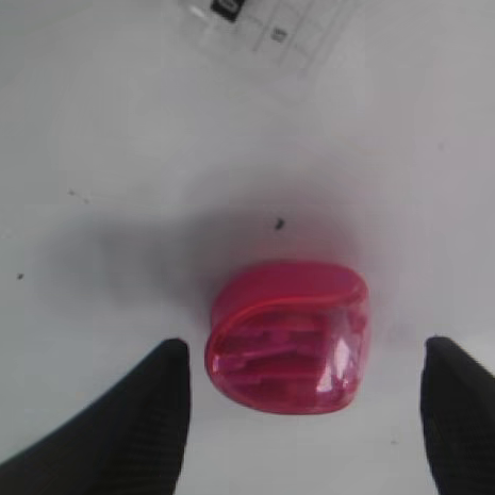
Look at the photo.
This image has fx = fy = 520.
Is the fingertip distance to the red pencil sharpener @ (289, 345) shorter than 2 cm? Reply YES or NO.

YES

